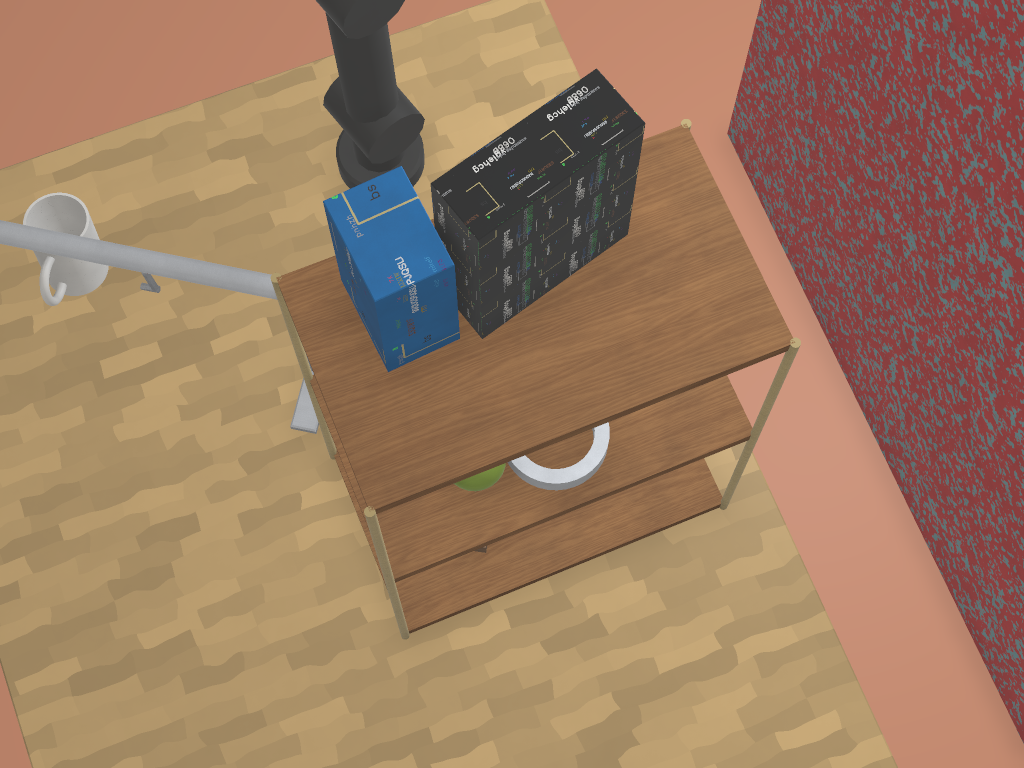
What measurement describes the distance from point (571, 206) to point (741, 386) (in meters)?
1.423

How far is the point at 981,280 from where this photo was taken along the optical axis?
210.5cm

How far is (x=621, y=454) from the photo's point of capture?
171.3 centimetres

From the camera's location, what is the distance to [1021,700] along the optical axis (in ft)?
8.203

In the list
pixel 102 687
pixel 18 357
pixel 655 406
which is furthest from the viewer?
pixel 18 357

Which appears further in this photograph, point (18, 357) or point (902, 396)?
point (902, 396)

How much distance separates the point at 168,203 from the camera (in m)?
2.097

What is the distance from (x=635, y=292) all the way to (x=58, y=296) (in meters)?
0.732

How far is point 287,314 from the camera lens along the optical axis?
1566mm

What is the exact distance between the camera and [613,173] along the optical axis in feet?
4.462

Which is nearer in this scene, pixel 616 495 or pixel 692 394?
pixel 692 394

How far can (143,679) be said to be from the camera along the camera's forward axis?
191.0 centimetres

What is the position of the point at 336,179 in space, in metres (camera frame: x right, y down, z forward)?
(-0.211, -0.246, 2.108)

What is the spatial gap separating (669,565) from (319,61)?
2.482ft

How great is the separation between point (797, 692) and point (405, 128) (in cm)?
76.1

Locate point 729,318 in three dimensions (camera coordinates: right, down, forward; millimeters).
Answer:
(184, -56, 1486)

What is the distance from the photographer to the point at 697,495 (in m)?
1.964
